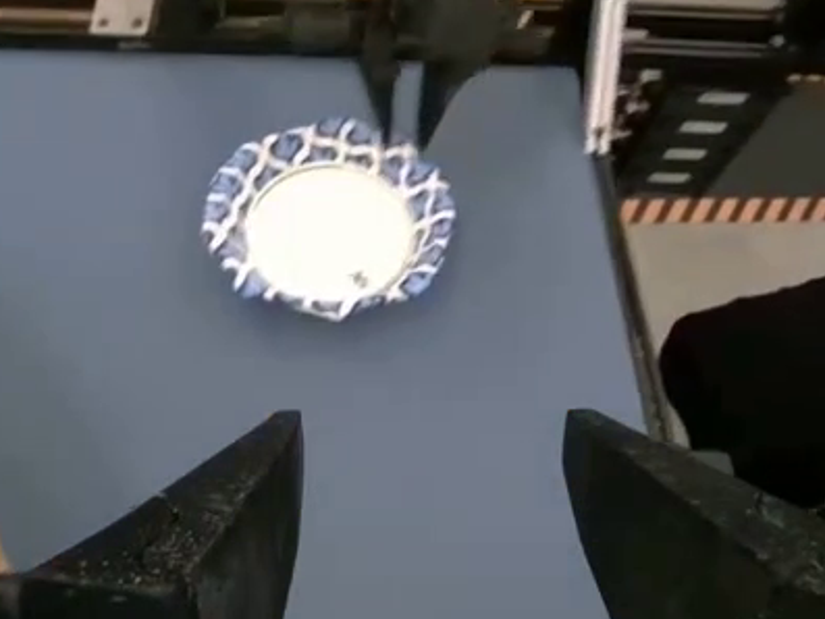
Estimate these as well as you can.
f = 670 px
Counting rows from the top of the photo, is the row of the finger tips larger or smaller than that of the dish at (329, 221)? larger
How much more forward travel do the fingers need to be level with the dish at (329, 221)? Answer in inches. roughly 17.2 inches
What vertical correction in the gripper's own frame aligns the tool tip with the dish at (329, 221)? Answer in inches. 2.0 inches down
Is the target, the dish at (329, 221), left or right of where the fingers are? left
